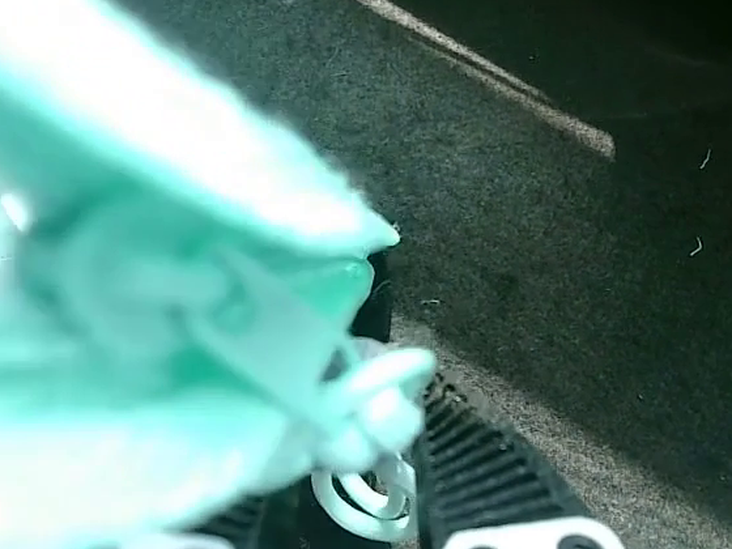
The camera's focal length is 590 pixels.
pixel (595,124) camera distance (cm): 24.8
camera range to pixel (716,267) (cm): 23.5
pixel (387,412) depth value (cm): 9.9
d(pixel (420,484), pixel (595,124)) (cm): 20.4
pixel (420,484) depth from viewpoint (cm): 9.3
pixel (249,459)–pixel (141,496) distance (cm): 1.5
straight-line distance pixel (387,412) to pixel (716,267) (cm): 19.6
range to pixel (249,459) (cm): 8.7
